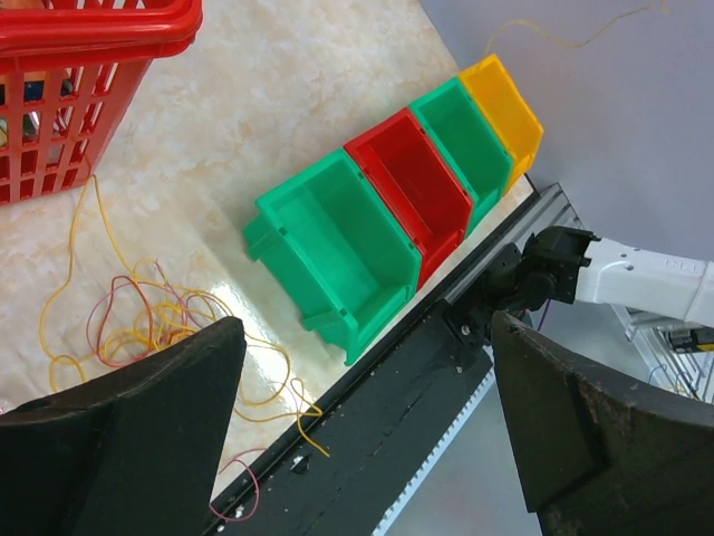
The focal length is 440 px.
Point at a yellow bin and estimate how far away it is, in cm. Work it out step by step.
Pixel: (489, 84)
Edges: (483, 59), (528, 169)
Size in pixels = √((528 − 483)² + (169 − 59)²) = 119 px
Actual size ≈ 18.3 cm
Depth = focal length × actual size ÷ size in pixels = 440 × 18.3 ÷ 119 = 67.7 cm
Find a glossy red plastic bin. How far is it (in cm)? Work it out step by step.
Pixel: (399, 161)
Edges: (382, 122), (449, 253)
Size in pixels = √((449 − 382)² + (253 − 122)²) = 147 px
Actual size ≈ 17.7 cm
Depth = focal length × actual size ÷ size in pixels = 440 × 17.7 ÷ 147 = 53.0 cm
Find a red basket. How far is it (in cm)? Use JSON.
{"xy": [75, 56], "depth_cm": 17.7}
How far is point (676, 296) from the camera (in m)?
0.431
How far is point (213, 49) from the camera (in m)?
0.478
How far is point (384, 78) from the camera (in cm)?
61.9
